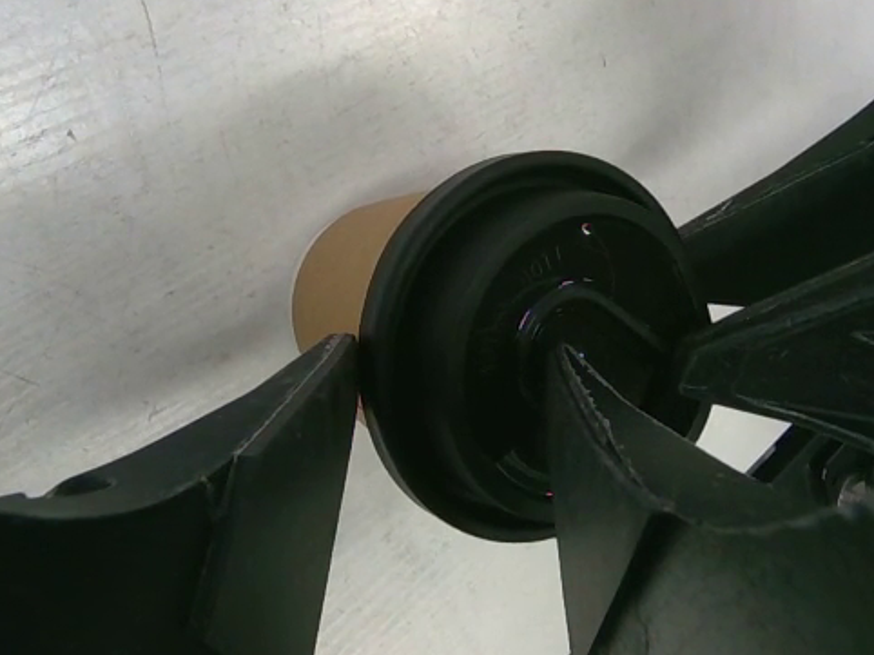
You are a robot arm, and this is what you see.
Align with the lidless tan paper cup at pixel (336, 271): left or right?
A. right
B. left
B. left
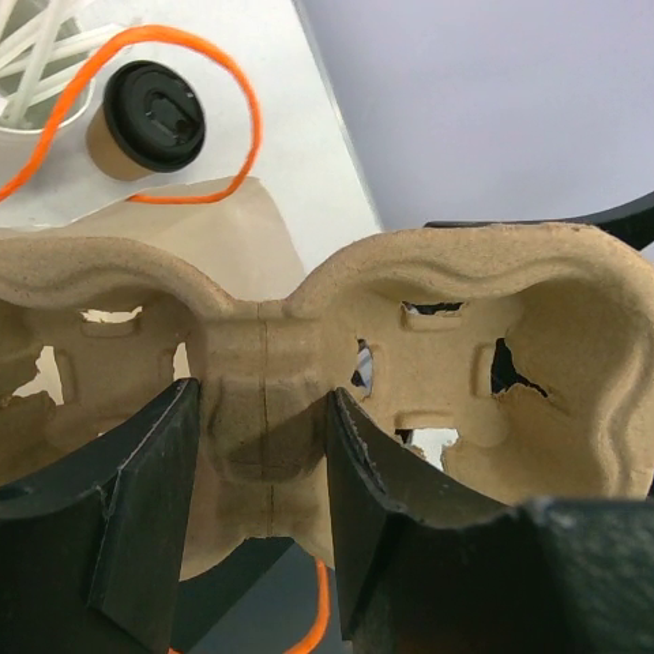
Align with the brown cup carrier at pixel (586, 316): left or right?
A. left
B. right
B. right
